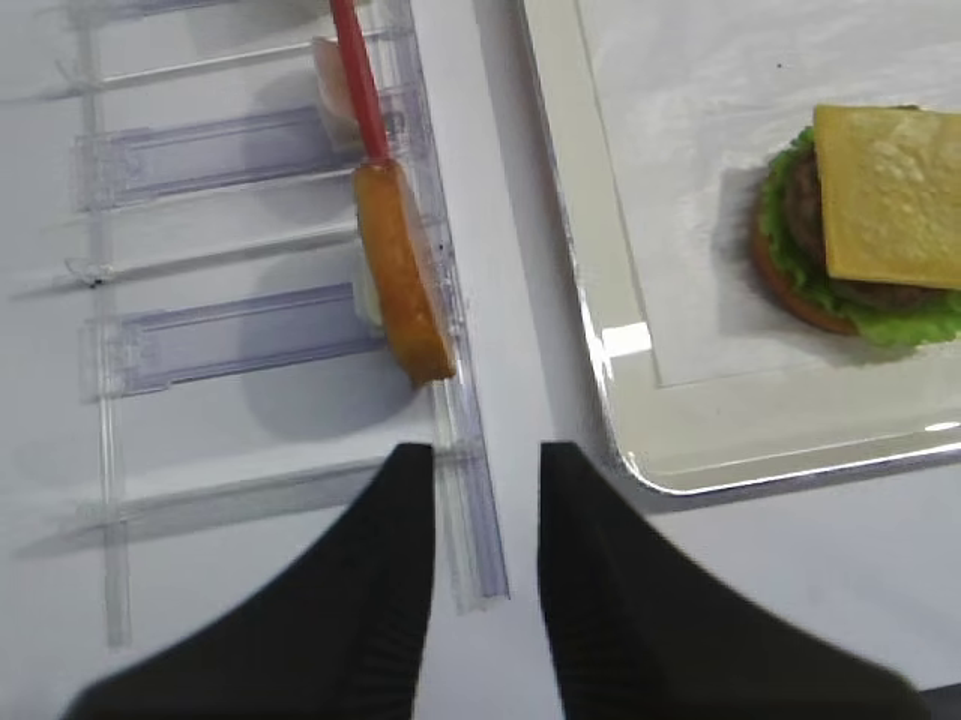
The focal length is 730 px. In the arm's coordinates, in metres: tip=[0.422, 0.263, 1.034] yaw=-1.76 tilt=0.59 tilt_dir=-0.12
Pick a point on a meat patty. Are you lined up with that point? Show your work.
Meat patty: pixel (802, 198)
Going straight down, the gripper lands at: (502, 489)
Gap right in the picture ≈ 0.131 m
Gap up in the picture ≈ 0.122 m
Picture right, in the arm's axes = (cos(yaw), sin(yaw)) = (cos(-1.76), sin(-1.76)) = (-0.188, -0.982)
Picture up, in the arm's axes = (-sin(yaw), cos(yaw)) = (0.982, -0.188)
Move = gap right * picture right + gap up * picture up = 0.131 * (-0.188, -0.982) + 0.122 * (0.982, -0.188) = (0.095, -0.152) m
New position = tip + move = (0.422, 0.263) + (0.095, -0.152) = (0.517, 0.111) m
Distance to move = sqrt(0.095^2 + (-0.152)^2) = 0.179 m
Lined up (within 0.02 m)? 0.179 >= 0.02, so no
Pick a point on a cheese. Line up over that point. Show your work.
Cheese: pixel (889, 164)
Going straight down, the gripper lands at: (502, 489)
Gap right in the picture ≈ 0.169 m
Gap up in the picture ≈ 0.135 m
Picture right, in the arm's axes = (cos(yaw), sin(yaw)) = (cos(-1.76), sin(-1.76)) = (-0.188, -0.982)
Picture up, in the arm's axes = (-sin(yaw), cos(yaw)) = (0.982, -0.188)
Move = gap right * picture right + gap up * picture up = 0.169 * (-0.188, -0.982) + 0.135 * (0.982, -0.188) = (0.101, -0.191) m
New position = tip + move = (0.422, 0.263) + (0.101, -0.191) = (0.523, 0.072) m
Distance to move = sqrt(0.101^2 + (-0.191)^2) = 0.216 m
Lined up already (within 0.02 m)? 0.216 >= 0.02, so no
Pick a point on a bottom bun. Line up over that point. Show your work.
Bottom bun: pixel (802, 308)
Going straight down, the gripper lands at: (502, 489)
Gap right in the picture ≈ 0.138 m
Gap up in the picture ≈ 0.080 m
Picture right, in the arm's axes = (cos(yaw), sin(yaw)) = (cos(-1.76), sin(-1.76)) = (-0.188, -0.982)
Picture up, in the arm's axes = (-sin(yaw), cos(yaw)) = (0.982, -0.188)
Move = gap right * picture right + gap up * picture up = 0.138 * (-0.188, -0.982) + 0.080 * (0.982, -0.188) = (0.053, -0.151) m
New position = tip + move = (0.422, 0.263) + (0.053, -0.151) = (0.475, 0.112) m
Distance to move = sqrt(0.053^2 + (-0.151)^2) = 0.160 m
Lined up already (within 0.02 m)? 0.160 >= 0.02, so no
